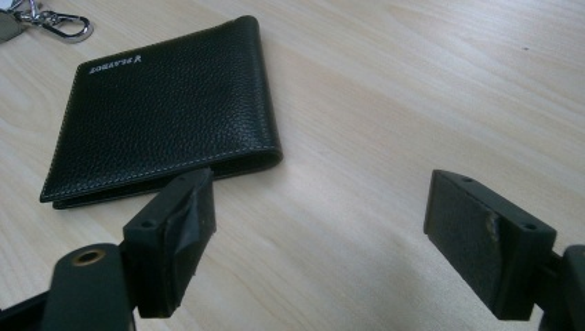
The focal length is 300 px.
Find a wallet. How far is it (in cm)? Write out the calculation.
Location: (169, 113)
Edges: (60, 131), (267, 90)
Size in pixels = √((267 - 60)² + (131 - 90)²) = 211 px
True size ≈ 11.3 cm
Distance from the camera = focal length × true size / size in pixels = 300 × 11.3 / 211 = 16.1 cm
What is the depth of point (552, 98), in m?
0.15
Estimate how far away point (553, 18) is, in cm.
17.5
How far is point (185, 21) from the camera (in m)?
0.21
